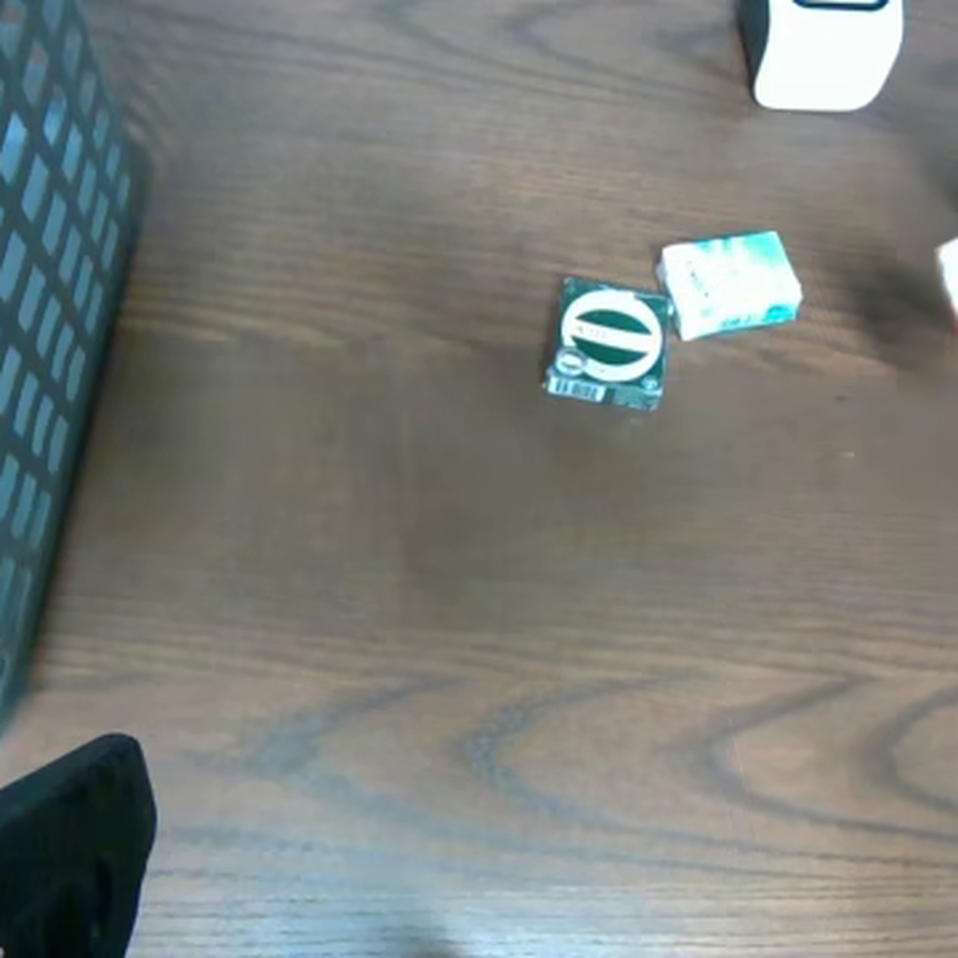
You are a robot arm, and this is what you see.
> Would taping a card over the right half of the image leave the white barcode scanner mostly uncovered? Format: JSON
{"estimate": "no"}
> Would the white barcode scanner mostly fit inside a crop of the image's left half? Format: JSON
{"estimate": "no"}
